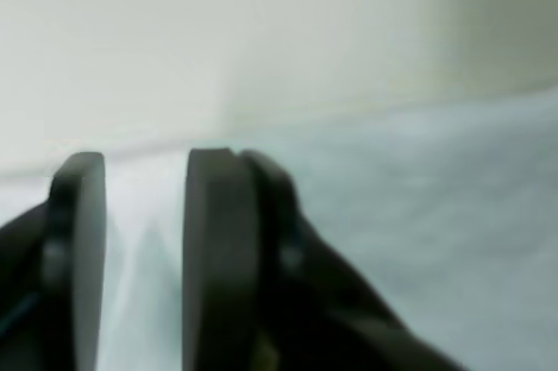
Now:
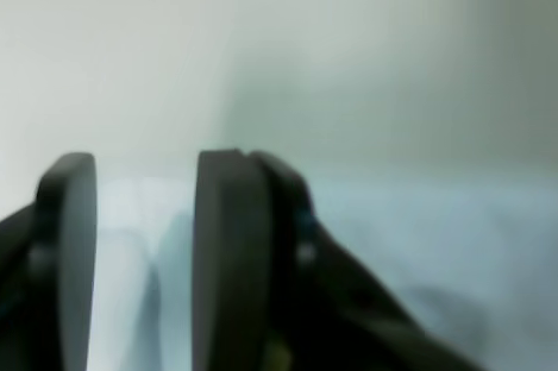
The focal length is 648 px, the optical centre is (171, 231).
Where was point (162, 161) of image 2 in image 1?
out of view
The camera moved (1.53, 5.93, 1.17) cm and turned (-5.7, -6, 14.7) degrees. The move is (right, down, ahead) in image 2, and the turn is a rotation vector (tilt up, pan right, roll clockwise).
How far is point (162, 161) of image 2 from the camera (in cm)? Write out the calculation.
In image 1: out of view, so can't triangulate
Estimated depth ≈ 19.4 cm
